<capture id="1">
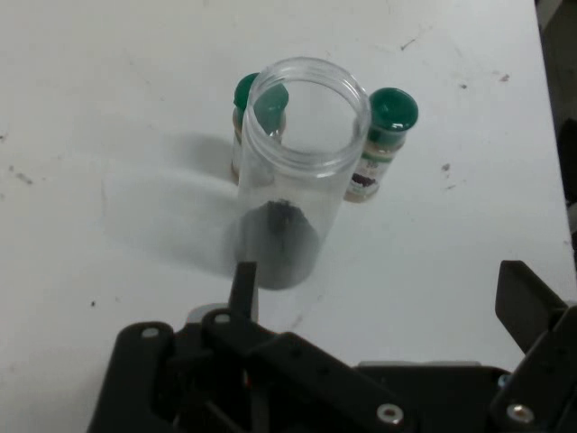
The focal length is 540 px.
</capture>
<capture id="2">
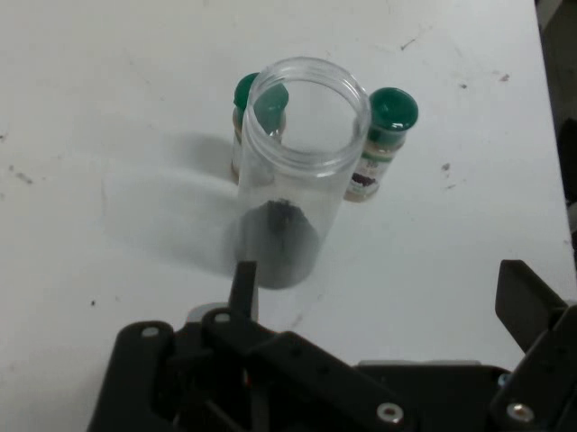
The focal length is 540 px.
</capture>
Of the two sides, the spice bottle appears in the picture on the right.
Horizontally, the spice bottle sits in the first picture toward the right.
